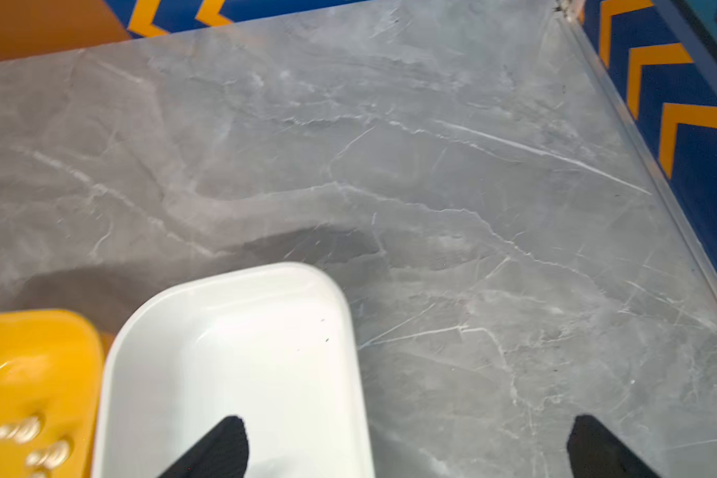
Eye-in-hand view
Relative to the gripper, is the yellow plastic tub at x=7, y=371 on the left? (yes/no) yes
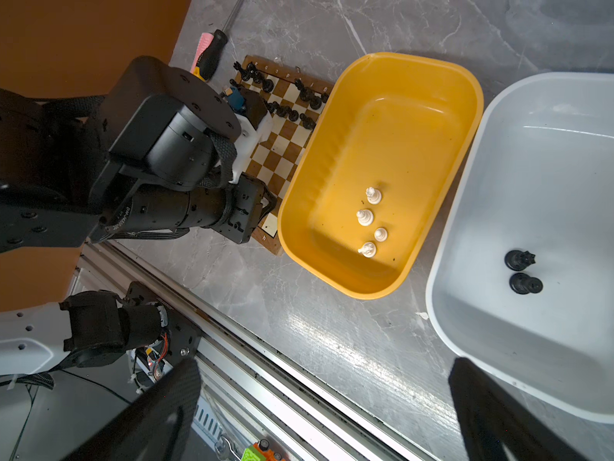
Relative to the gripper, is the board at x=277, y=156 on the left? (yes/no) yes
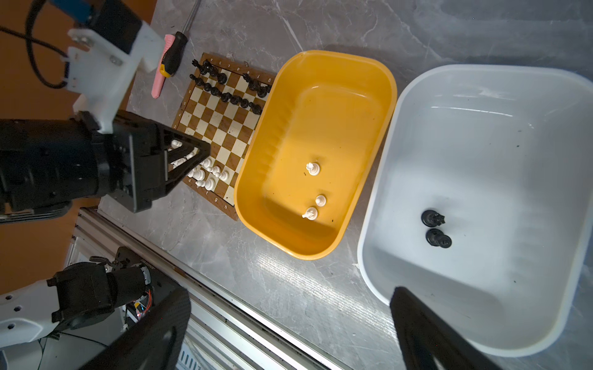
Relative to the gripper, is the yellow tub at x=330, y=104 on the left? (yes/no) no
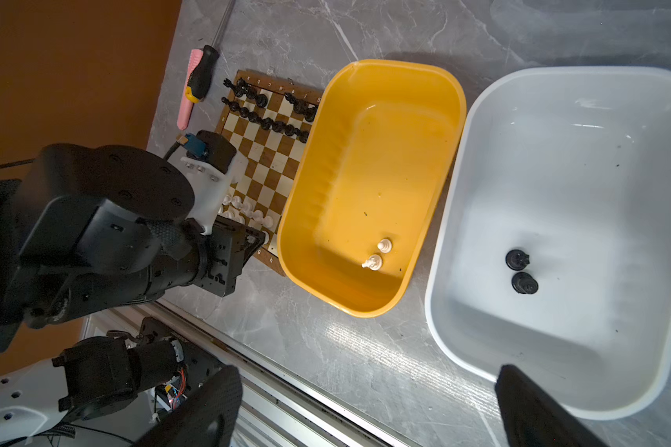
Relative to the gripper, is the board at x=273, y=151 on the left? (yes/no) yes
